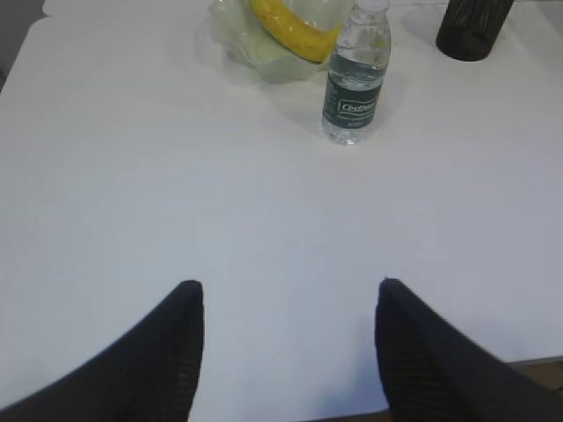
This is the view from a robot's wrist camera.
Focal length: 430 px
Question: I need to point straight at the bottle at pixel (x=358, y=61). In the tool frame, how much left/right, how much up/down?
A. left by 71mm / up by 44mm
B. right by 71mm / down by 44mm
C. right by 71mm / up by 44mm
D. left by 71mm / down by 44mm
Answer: C

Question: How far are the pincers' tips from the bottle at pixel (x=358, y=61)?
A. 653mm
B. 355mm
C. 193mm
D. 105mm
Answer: B

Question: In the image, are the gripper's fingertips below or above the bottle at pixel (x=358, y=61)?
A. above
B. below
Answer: B

